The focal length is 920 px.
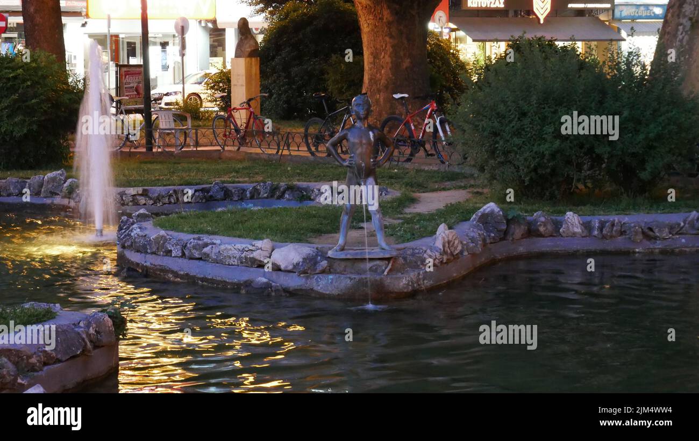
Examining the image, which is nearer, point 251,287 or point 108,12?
point 251,287

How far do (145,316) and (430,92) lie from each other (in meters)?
12.4

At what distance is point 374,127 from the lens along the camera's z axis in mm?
8695

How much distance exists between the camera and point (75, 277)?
9.27m

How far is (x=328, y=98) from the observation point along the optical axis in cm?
2445

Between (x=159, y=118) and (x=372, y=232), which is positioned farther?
(x=159, y=118)

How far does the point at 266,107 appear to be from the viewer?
26.8 m

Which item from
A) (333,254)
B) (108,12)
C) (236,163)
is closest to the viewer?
(333,254)

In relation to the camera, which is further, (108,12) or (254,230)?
(108,12)

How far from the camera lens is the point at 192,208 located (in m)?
13.5

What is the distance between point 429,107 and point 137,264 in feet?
27.2

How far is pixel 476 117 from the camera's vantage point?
1227 cm

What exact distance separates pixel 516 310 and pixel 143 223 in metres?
4.75

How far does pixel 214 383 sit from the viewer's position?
611 centimetres

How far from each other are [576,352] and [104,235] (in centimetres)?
699

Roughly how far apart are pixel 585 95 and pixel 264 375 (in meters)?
7.04

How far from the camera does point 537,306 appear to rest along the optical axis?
8.03 meters

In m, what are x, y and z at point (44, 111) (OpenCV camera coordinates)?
(-5.67, -2.03, 17.12)

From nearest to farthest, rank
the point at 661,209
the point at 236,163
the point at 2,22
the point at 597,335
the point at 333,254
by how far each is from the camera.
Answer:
the point at 597,335
the point at 333,254
the point at 661,209
the point at 236,163
the point at 2,22

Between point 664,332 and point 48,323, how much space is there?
15.0 feet

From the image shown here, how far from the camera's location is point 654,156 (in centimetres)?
1168

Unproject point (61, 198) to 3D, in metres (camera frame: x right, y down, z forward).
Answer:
(-4.43, -0.34, 14.12)

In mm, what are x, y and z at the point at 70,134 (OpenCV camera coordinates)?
(-6100, -1879, 20078)
